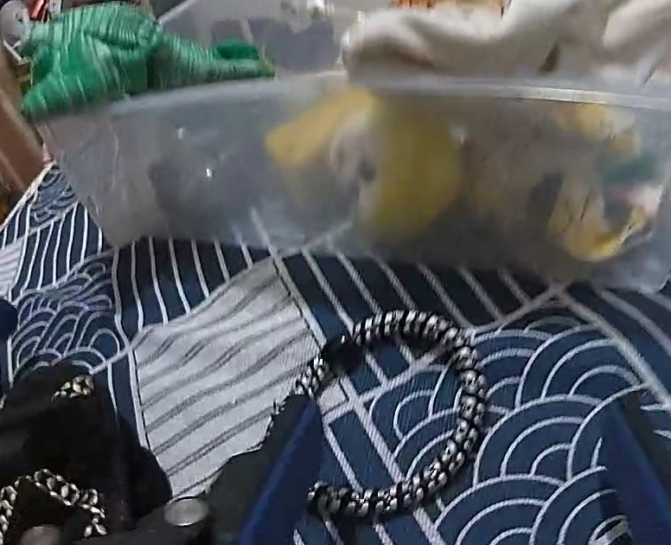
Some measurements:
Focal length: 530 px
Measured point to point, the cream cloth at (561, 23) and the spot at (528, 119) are 0.030 metres apart.
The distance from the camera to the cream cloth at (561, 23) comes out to 0.116 metres.
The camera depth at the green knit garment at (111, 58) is 0.178 metres.
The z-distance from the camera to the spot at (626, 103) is 0.099 metres.
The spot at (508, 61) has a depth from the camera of 0.117 metres.
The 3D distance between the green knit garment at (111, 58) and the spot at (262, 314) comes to 0.111 metres.
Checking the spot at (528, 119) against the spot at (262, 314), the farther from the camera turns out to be the spot at (262, 314).
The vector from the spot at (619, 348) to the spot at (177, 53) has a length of 0.188 metres.
